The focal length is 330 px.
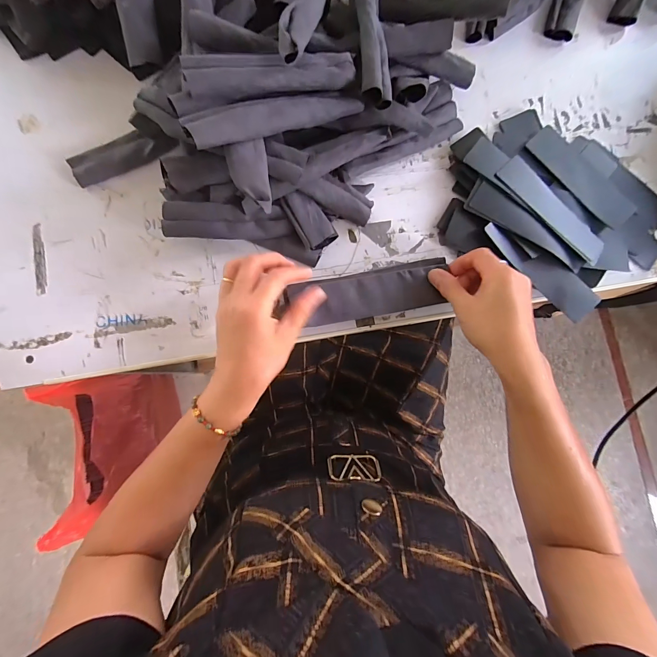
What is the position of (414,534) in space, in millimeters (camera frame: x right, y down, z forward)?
(65, 157, 253)

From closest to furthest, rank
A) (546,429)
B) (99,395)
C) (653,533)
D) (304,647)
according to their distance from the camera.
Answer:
(304,647)
(546,429)
(99,395)
(653,533)

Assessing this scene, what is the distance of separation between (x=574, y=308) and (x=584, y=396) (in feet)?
3.650

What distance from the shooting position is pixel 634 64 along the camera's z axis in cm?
45.7

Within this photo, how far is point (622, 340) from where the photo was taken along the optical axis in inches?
48.08

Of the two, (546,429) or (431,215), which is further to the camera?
(431,215)

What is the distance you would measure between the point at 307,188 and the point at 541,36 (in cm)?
39.8

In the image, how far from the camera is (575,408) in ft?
4.064

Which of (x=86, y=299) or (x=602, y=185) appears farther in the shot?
(x=602, y=185)

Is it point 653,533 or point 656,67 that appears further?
point 653,533

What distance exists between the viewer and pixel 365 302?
0.360 meters

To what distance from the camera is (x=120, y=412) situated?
2.755ft

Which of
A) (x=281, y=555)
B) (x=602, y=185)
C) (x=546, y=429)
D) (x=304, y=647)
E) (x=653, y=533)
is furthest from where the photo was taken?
(x=653, y=533)

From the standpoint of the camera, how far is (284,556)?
216mm

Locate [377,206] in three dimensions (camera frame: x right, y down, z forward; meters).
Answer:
(0.060, -0.149, 0.403)

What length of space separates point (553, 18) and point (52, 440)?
5.030 feet

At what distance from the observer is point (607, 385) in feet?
3.945

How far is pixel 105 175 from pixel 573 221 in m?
0.555

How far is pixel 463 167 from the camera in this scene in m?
0.405

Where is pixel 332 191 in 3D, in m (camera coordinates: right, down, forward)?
(0.004, -0.153, 0.370)

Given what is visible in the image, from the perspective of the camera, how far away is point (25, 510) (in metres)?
1.031

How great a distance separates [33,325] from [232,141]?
288 millimetres

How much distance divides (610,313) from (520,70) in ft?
3.854
